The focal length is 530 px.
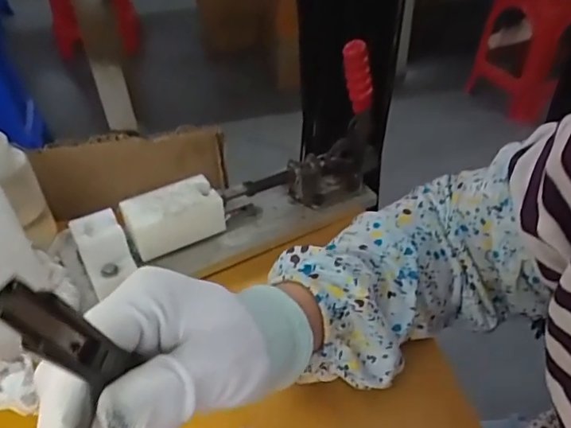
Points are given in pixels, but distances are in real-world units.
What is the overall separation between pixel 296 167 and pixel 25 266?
0.22m

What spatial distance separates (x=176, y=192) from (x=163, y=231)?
3.5cm

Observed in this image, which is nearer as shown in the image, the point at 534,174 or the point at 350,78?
the point at 534,174

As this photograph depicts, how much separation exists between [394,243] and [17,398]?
0.25 m

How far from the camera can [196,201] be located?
40.4 cm

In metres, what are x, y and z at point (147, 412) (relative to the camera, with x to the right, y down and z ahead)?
(-0.046, 0.065, 0.175)

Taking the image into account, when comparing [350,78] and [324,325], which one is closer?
[324,325]

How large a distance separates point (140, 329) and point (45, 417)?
0.04m

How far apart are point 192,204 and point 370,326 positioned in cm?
17.5

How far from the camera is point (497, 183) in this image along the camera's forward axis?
31.7 cm

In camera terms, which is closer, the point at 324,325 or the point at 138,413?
the point at 138,413

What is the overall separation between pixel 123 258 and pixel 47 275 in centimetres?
5.9

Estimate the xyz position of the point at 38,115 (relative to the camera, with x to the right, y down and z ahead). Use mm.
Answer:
(-806, -321, 1733)

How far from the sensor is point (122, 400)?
172 millimetres

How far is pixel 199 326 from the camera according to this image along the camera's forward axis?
0.21 m

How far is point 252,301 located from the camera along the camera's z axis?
0.816 ft

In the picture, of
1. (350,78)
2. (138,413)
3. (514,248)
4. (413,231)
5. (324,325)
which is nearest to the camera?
(138,413)

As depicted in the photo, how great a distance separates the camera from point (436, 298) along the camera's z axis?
0.35 metres

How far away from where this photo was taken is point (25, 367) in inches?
13.14

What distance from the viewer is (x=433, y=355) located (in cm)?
34.9

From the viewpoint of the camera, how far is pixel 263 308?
0.809 ft

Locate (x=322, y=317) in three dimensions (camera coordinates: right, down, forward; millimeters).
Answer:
(19, 53, 273)

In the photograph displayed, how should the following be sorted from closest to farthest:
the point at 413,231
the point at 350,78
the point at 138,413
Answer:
the point at 138,413
the point at 413,231
the point at 350,78
